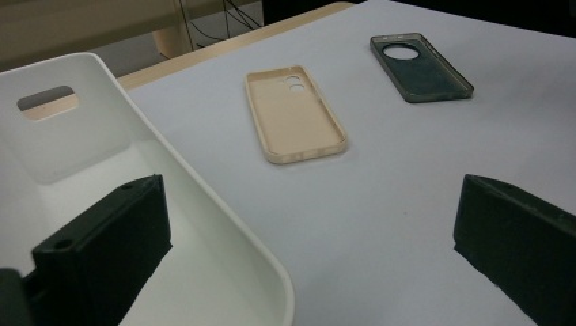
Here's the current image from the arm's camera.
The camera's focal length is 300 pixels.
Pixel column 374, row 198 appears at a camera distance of 24.0 centimeters.
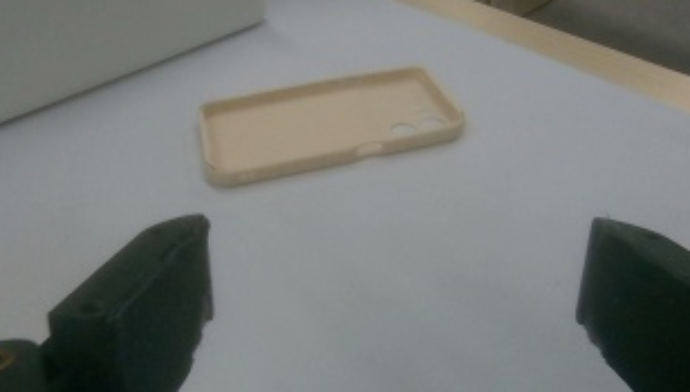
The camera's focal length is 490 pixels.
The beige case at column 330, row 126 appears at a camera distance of 32.6 centimeters.
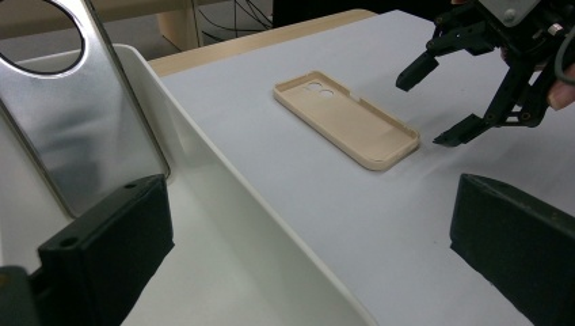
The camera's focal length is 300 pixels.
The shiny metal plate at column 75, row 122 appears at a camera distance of 21.5 centimeters.
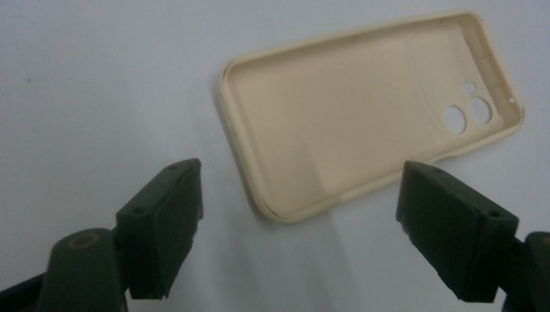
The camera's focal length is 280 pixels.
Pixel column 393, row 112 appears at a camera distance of 16.1 centimeters.
